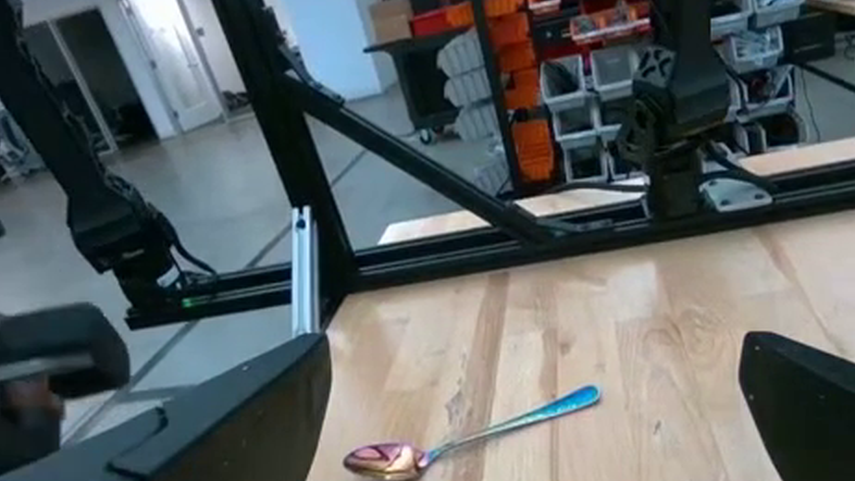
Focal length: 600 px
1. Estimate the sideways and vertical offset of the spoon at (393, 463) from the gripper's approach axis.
left by 0.063 metres, down by 0.202 metres
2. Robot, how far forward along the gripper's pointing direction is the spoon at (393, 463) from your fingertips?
~0.208 metres
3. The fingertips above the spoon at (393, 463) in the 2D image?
yes
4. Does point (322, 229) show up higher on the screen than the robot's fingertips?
yes
